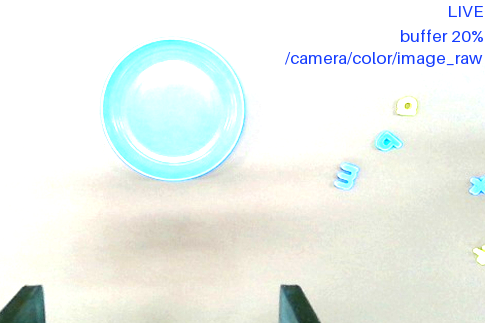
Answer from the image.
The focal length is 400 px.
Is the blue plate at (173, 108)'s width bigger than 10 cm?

Yes

